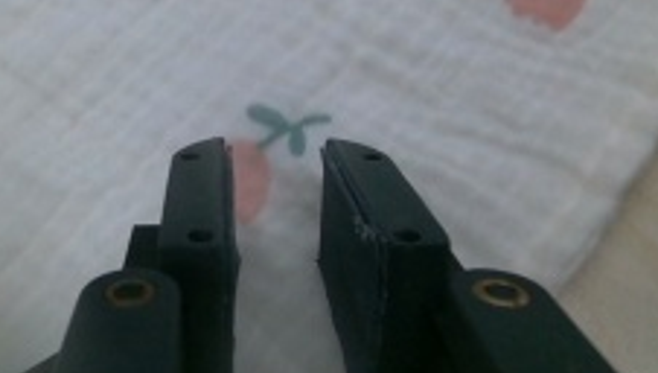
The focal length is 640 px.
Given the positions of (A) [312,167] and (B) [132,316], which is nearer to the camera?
(B) [132,316]

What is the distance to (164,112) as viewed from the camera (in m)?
0.131

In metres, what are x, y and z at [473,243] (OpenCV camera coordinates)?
(0.025, 0.010, 0.118)

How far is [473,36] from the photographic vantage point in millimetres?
137

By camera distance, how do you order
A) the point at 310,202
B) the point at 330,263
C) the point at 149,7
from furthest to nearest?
the point at 149,7, the point at 310,202, the point at 330,263

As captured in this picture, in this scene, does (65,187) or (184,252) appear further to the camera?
(65,187)

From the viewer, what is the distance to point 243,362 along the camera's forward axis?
0.109 meters

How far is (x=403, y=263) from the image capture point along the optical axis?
0.073 m

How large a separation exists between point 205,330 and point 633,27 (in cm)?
10.9

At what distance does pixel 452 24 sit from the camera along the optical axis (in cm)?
13.9

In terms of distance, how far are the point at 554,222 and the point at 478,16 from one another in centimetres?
4.8

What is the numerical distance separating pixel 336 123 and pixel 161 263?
2.52 inches

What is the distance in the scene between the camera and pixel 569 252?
0.384 ft

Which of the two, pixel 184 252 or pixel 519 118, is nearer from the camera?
pixel 184 252

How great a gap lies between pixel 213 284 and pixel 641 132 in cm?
9.1

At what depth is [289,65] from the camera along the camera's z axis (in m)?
0.135

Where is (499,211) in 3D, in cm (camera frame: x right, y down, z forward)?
(3.0, 0.4, 12.0)

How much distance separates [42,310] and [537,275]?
8.8 cm

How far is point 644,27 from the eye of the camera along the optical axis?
0.137 m

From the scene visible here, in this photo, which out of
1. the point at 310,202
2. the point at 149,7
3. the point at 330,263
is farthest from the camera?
the point at 149,7

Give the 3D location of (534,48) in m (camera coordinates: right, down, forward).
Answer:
(0.041, -0.028, 0.135)

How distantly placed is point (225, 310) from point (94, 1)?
102mm

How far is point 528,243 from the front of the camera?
11.8 centimetres
